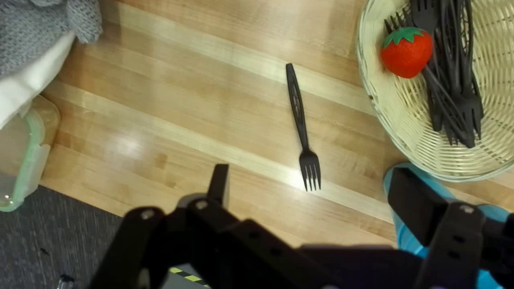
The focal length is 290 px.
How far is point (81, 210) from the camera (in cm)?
198.2
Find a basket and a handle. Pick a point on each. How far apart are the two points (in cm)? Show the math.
Basket: pixel (495, 99), depth: about 32.2 cm
Handle: pixel (298, 106), depth: about 36.7 cm
Gap across the image: about 21.0 cm
Depth gap = 36.7 - 32.2 = 4.5 cm
Straight-line distance = sqrt(gap across the image^2 + depth gap^2) = sqrt(21.0^2 + 4.5^2) = 21.5 cm
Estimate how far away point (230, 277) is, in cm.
9.7
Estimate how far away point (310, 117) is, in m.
0.375
